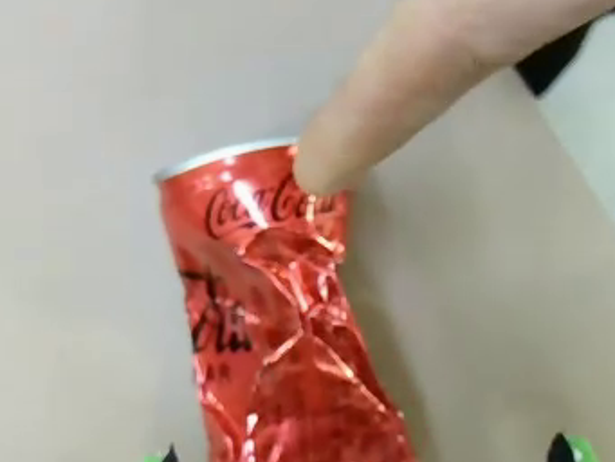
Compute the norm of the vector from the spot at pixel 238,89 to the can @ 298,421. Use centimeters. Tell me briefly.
The spot at pixel 238,89 and the can @ 298,421 are 10.0 cm apart.
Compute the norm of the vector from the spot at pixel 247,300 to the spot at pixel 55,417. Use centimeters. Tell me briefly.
The spot at pixel 247,300 and the spot at pixel 55,417 are 9.0 cm apart.
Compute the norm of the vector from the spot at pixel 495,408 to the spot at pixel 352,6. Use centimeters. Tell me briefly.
The spot at pixel 495,408 and the spot at pixel 352,6 are 12.7 cm apart.
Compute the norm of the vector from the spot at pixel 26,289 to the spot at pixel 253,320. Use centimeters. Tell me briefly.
The spot at pixel 26,289 and the spot at pixel 253,320 are 9.0 cm apart.
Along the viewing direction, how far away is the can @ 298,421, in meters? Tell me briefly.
The depth of the can @ 298,421 is 0.146 m.
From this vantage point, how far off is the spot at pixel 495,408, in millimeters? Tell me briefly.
The camera is separated from the spot at pixel 495,408 by 180 mm.
